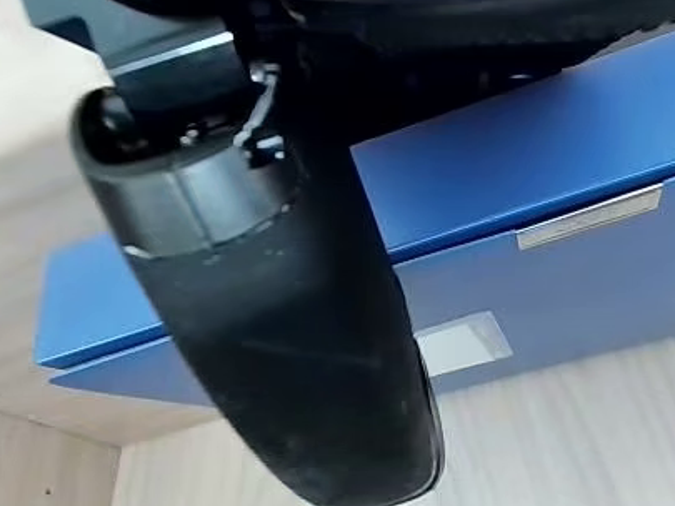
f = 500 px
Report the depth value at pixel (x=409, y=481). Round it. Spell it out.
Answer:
Nine centimetres
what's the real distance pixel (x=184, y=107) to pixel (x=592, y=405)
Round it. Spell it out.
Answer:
Twenty-eight centimetres
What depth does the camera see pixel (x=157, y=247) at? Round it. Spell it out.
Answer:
Six centimetres
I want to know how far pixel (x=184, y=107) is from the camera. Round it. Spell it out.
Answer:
Six centimetres
